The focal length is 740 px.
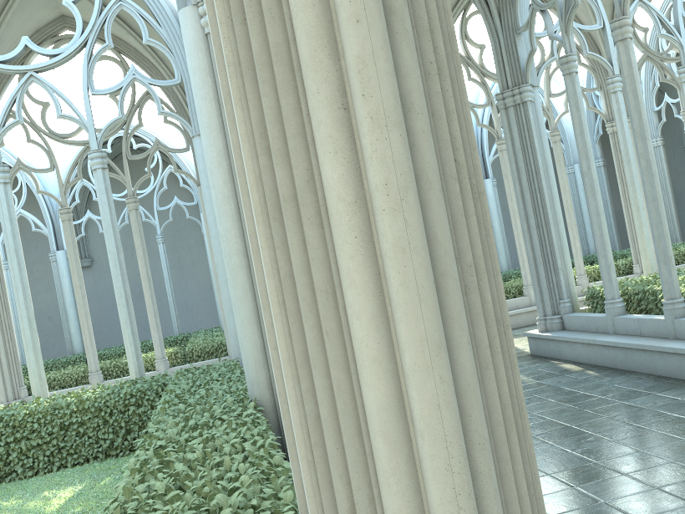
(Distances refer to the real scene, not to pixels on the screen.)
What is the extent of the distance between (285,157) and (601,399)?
653 cm

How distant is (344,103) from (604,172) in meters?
24.8

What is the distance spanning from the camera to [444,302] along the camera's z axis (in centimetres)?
200

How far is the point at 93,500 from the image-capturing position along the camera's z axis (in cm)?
708

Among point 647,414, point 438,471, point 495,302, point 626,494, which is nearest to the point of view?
point 438,471

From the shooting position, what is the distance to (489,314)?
2158 mm

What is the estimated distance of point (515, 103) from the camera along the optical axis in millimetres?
11219

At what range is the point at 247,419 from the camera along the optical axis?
16.2 feet

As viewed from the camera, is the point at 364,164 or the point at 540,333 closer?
the point at 364,164

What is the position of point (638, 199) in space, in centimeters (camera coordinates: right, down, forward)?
(464, -90, 1159)

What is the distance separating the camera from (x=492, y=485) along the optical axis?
2007 millimetres

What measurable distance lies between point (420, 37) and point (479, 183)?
0.47 metres

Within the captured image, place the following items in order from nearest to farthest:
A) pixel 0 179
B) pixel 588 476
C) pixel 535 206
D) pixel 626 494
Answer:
pixel 626 494 → pixel 588 476 → pixel 0 179 → pixel 535 206

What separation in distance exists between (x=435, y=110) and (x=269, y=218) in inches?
22.4

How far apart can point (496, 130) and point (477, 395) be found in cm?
1494

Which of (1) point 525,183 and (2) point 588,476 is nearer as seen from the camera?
(2) point 588,476

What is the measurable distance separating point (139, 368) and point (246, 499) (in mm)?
7260

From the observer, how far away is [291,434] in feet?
8.25

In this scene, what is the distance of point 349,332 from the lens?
2020mm

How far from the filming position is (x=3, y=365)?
14.0 m

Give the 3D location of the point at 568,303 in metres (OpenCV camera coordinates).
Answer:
(3.36, 0.70, 10.99)

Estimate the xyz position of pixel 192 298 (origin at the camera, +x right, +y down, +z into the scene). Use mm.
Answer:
(-5508, 1537, 27250)

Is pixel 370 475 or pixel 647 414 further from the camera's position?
pixel 647 414
